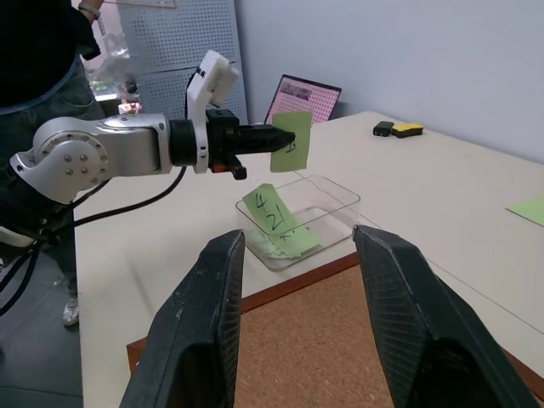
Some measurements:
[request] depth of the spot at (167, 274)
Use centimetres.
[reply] 40.5cm
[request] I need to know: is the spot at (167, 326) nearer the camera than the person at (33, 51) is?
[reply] yep
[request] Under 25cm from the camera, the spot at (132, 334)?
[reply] nope
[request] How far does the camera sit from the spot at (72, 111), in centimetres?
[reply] 92.1cm
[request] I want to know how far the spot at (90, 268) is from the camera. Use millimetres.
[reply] 429mm
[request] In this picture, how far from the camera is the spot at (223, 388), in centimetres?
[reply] 6.2cm
